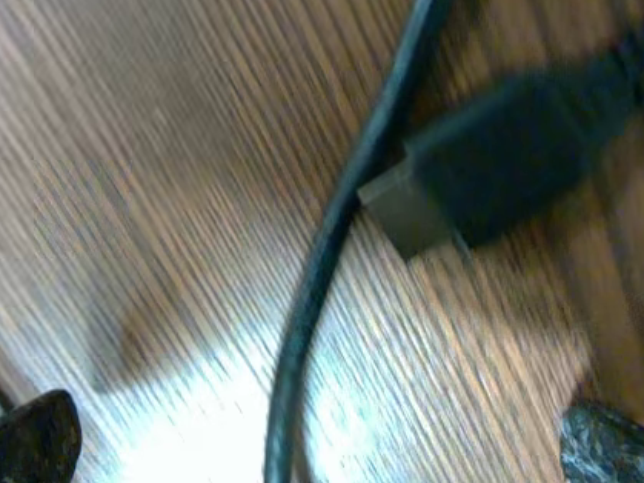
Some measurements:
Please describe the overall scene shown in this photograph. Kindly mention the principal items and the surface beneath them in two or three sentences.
A black cable with a rectangular metal-tipped connector lies on a brown, wood-grained surface, and a dark cord runs past the tip of the connector. Dark objects, which appear to be the gripper's fingertips, are partly visible at the lower left and lower right corners. The image is somewhat blurry, and a bright reflection is visible near the bottom.

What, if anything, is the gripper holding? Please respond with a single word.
Nothing

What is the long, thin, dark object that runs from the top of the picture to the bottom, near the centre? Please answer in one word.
Cable

how far away is the spot at pixel (318, 189) from the camera in this shot
Measure in centimetres. Leave out the unit.
9

